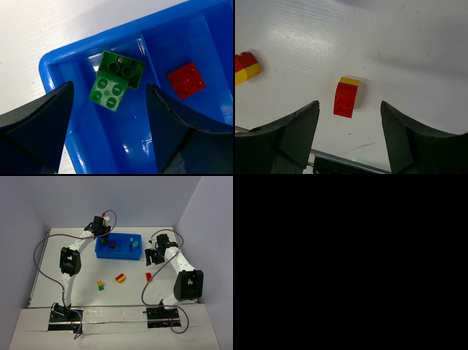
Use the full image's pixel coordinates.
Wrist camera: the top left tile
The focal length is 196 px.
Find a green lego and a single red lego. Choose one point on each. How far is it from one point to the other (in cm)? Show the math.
Green lego: at (112, 83), depth ≈ 20.9 cm
Single red lego: at (185, 80), depth ≈ 21.2 cm
Difference across the image ≈ 7.9 cm
Depth difference = 21.2 - 20.9 = 0.3 cm
Distance = √(difference across the image² + depth difference²) = √(7.9² + 0.3²) = 7.9 cm
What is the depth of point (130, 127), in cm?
24.0
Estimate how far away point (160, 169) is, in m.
0.105
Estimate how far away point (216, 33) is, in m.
0.213
